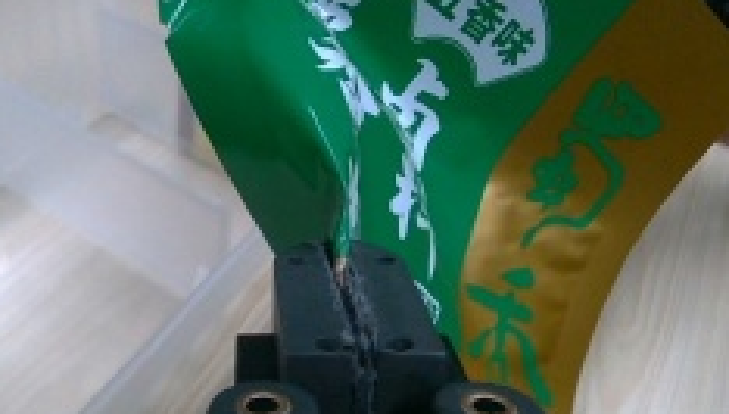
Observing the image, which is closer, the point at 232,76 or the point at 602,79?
the point at 232,76

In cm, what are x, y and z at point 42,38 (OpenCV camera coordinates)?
(-14.4, -7.6, 29.1)

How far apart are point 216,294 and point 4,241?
0.107 meters

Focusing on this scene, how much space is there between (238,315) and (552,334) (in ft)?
0.497

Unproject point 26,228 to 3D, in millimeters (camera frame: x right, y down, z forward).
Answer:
(-149, 9, 281)

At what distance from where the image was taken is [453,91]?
15.6 cm

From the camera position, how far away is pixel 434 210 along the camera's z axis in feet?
0.518

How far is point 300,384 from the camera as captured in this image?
0.079 m

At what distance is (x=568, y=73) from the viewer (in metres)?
0.156

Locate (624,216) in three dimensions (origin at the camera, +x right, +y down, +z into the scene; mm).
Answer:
(57, 2, 159)

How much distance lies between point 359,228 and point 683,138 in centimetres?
7.4

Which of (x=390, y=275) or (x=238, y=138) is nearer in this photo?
(x=390, y=275)

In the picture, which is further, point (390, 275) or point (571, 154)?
point (571, 154)

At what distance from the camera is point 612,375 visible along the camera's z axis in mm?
307

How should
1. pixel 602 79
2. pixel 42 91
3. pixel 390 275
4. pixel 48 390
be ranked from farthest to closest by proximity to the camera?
pixel 42 91 → pixel 48 390 → pixel 602 79 → pixel 390 275

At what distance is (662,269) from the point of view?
1.206ft

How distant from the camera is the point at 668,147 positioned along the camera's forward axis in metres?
0.157

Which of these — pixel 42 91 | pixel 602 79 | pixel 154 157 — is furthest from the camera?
pixel 154 157

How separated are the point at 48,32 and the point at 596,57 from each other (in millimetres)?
241

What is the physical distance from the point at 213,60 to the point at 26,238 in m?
0.191

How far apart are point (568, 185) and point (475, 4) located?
4.5cm

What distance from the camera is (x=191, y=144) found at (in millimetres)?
338

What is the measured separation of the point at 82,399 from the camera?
23.3cm
